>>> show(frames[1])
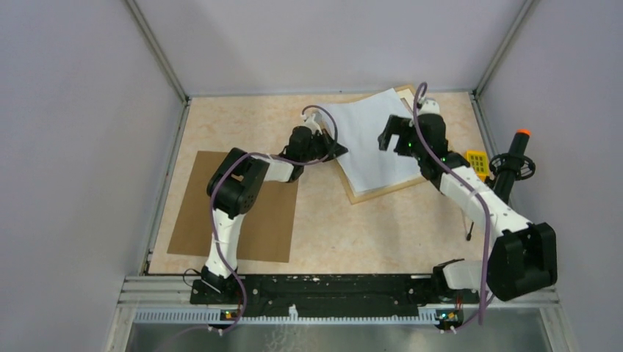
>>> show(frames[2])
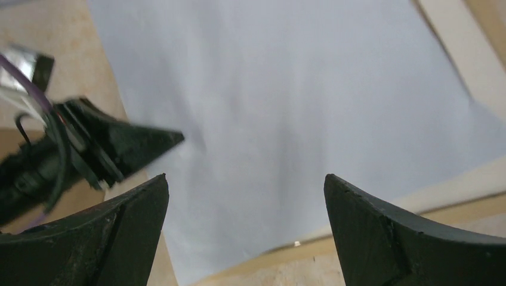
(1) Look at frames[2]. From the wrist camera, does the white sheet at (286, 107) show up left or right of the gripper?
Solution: right
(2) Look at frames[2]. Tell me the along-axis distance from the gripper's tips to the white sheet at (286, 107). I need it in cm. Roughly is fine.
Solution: approximately 17 cm
